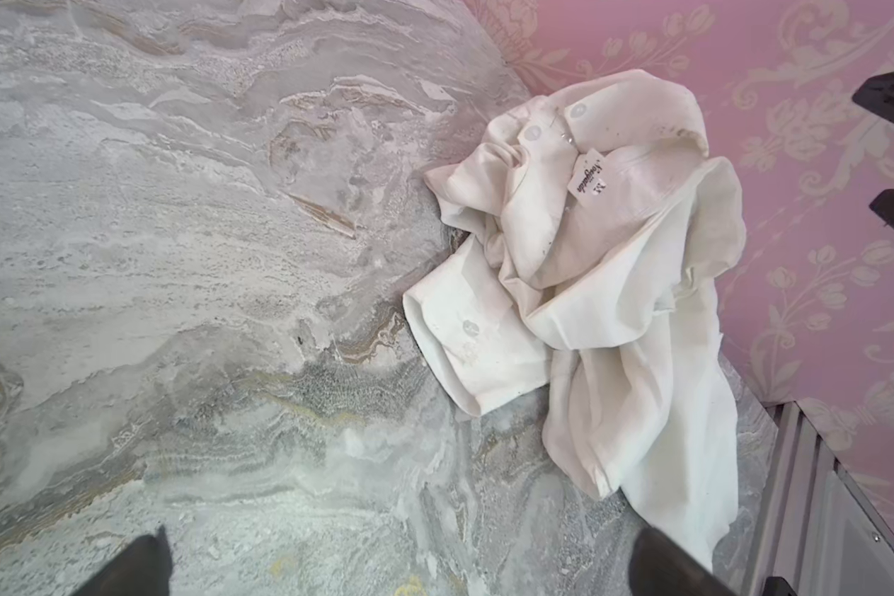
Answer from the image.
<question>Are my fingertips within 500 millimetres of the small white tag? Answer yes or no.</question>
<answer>yes</answer>
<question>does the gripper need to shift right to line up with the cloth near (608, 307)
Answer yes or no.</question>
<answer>yes</answer>
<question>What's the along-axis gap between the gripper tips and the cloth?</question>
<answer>~204 millimetres</answer>
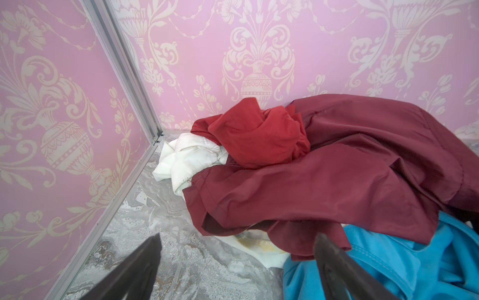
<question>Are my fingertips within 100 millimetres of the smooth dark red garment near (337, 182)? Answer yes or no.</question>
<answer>no</answer>
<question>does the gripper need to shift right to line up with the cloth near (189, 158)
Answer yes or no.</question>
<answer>no</answer>
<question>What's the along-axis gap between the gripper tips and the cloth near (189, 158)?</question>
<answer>~239 millimetres</answer>
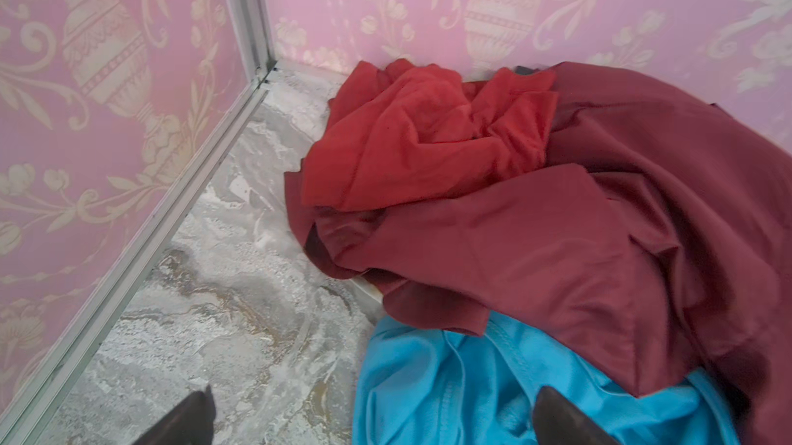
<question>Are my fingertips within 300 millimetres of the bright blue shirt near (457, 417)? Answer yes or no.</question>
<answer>yes</answer>
